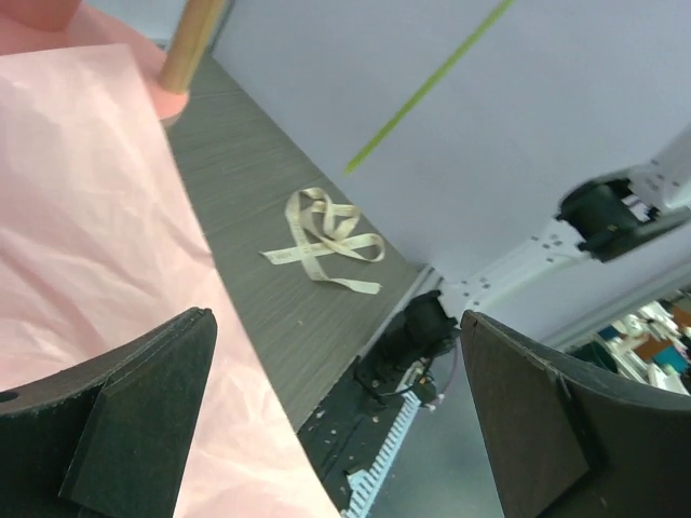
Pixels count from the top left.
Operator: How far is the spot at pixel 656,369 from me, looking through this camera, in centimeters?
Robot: 135.2
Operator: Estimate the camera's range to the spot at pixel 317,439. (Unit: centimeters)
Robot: 53.5
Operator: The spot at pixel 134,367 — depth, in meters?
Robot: 0.091
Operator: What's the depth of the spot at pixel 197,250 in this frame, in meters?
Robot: 0.455
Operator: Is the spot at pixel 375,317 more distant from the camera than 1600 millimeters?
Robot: No.
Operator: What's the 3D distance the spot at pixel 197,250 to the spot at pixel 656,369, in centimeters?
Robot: 151.2
